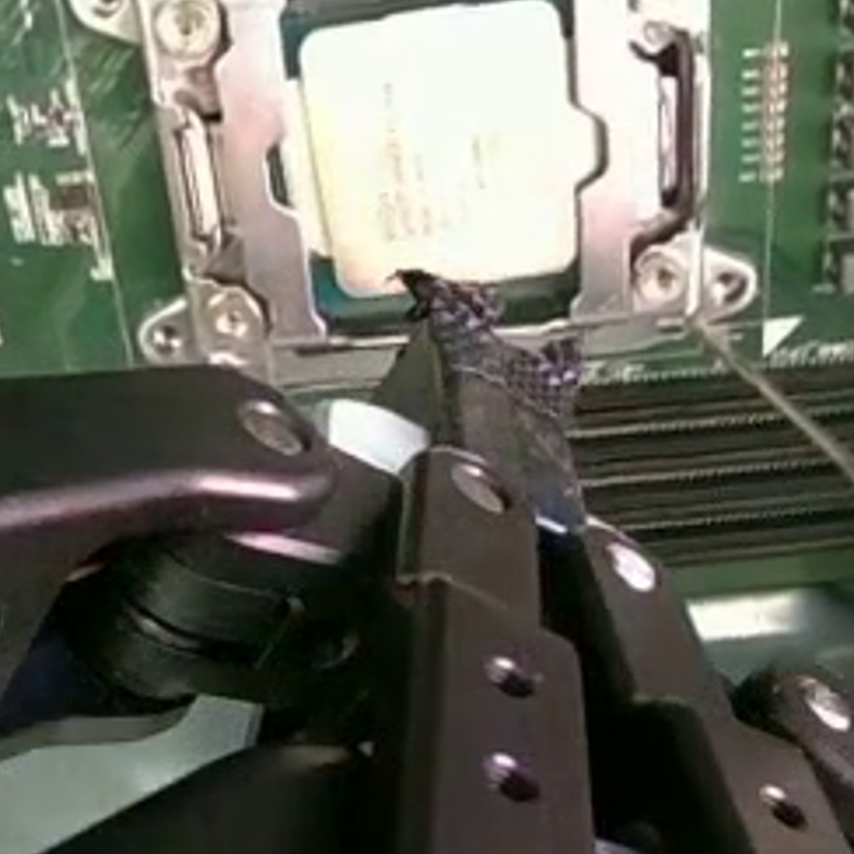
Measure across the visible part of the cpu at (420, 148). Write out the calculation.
Physical size ≈ 4.4 cm
Edges: (299, 161), (592, 131)
Apparent size = sqrt((592 - 299)^2 + (161 - 131)^2) = 295 px
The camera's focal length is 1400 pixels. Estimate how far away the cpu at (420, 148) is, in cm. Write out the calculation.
Depth = focal length * physical size / apparent size = 1400 * 4.4 / 295 = 20.9 cm
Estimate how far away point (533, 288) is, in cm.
22.6
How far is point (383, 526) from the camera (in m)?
0.119
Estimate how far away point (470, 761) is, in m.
0.082
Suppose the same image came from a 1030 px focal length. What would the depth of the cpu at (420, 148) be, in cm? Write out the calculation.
Depth = focal length * physical size / apparent size = 1030 * 4.4 / 295 = 15.4 cm
